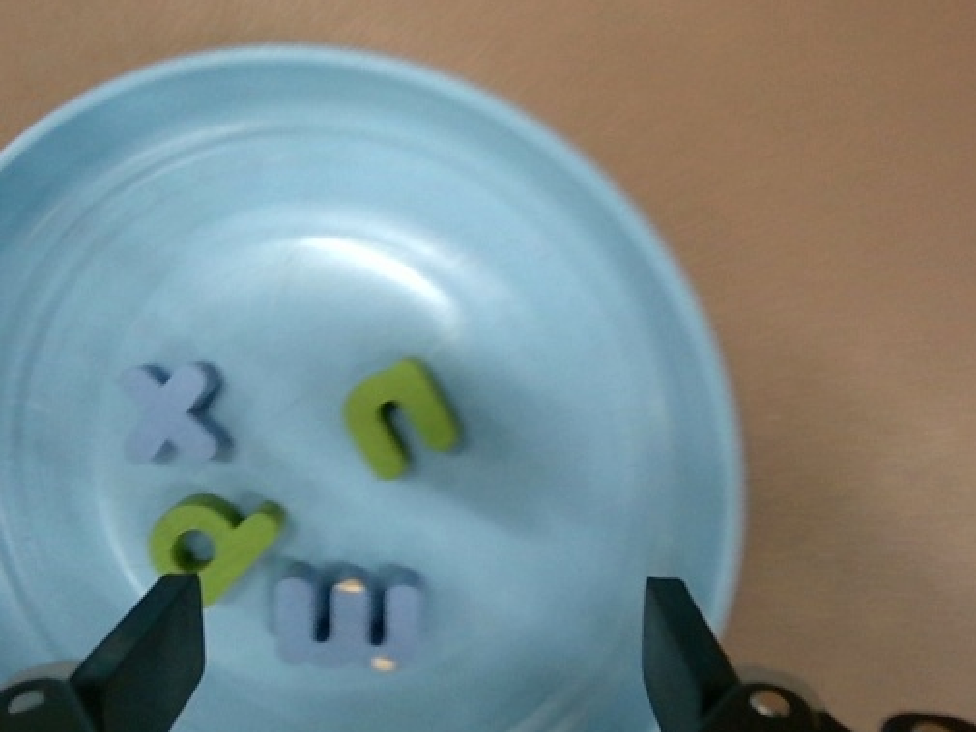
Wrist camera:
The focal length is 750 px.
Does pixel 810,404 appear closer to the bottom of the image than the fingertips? No.
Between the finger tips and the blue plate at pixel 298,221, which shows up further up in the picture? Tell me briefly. In the picture, the blue plate at pixel 298,221 appears further up.
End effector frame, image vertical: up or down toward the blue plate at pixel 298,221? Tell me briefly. Up in the wrist-cam view.
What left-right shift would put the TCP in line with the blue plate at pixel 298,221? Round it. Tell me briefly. Roughly 0.03 metres left.
